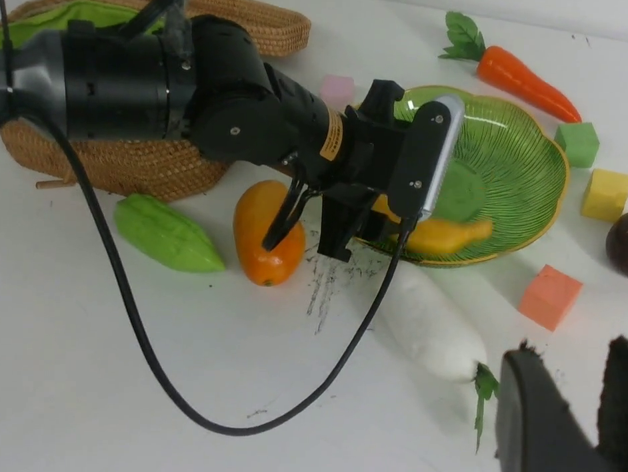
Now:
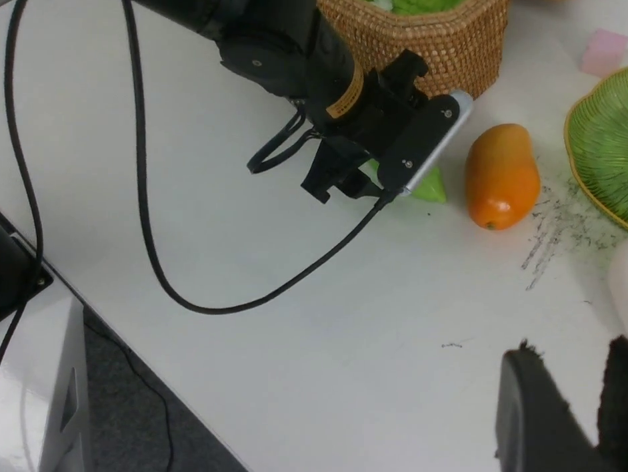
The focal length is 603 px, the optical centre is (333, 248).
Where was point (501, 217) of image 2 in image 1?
[277, 272]
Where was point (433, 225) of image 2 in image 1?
[215, 295]
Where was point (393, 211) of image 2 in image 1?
[172, 290]
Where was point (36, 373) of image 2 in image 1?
out of view
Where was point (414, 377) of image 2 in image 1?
[226, 456]
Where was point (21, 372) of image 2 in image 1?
out of view
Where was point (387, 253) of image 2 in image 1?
[175, 336]
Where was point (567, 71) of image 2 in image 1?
hidden
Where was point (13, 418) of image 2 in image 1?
out of view
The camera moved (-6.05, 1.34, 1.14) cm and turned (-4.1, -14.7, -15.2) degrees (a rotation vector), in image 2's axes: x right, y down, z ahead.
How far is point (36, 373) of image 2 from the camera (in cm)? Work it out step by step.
Match in image 1: out of view, so can't triangulate
Estimated depth ≈ 55.7 cm
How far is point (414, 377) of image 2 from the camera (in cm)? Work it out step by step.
Match in image 1: (226, 456)
Lens distortion: small
Corrected for the turn = (226, 456) rotated by (4.1, 14.7, 15.2) degrees = (338, 391)
Shift in x = 338 - 414 = -76 px
Pixels from centre = 338 - 333 = 5 px
Depth = (focal length * move right - pixels from centre * move ahead) / shift = (603 * (-6.05) - 5 * 1.14) / (-76) = (-3648.15 - 5.7) / (-76) = -3653.85 / (-76) = 48.1 cm
